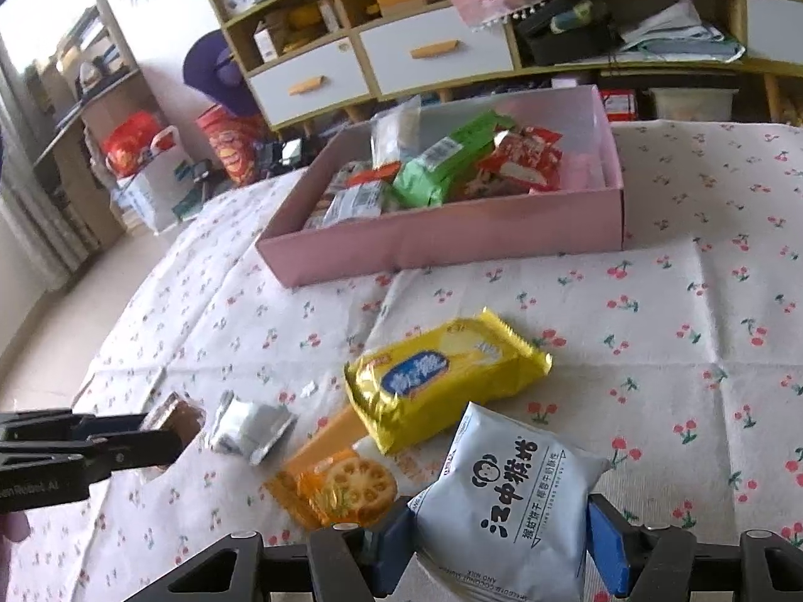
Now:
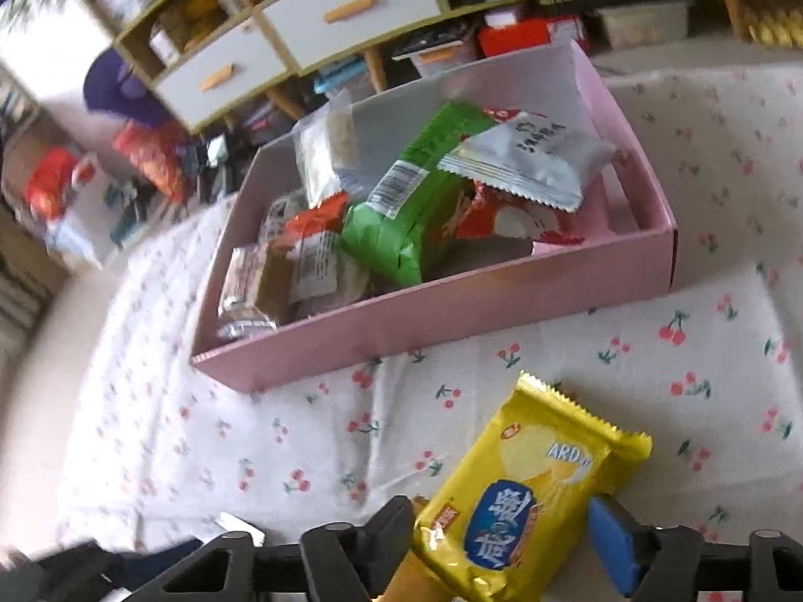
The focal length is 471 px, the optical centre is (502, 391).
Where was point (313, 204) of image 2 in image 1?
[376, 166]
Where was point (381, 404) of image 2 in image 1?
[391, 296]
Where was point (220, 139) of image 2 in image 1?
[296, 142]
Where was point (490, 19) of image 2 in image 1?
[555, 82]
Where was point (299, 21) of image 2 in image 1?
[388, 51]
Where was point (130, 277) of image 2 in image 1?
[202, 216]
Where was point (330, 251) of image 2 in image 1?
[381, 193]
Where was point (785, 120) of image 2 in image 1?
[753, 158]
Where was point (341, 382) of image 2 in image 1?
[366, 281]
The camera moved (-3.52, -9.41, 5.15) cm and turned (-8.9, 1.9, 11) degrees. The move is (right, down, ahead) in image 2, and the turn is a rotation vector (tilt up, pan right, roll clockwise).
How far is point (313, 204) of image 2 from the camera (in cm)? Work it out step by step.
In image 1: (376, 166)
Lens distortion: too large to triangulate
Depth by eye ≈ 25.5 cm
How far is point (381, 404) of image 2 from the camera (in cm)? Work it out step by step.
In image 1: (391, 296)
Lens distortion: small
Corrected for the turn = (391, 296) rotated by (8.9, -1.9, -11) degrees = (345, 242)
Disparity in y = 242 − 404 = -162 px
Pixels from centre = 242 − 391 = -149 px
Depth = (focal length × move down − pixels from centre × move ahead) / disparity = (471 × (-9.41) − (-149) × 5.15) / (-162) = (-4432.11 − (-767.35)) / (-162) = -3664.76 / (-162) = 22.6 cm
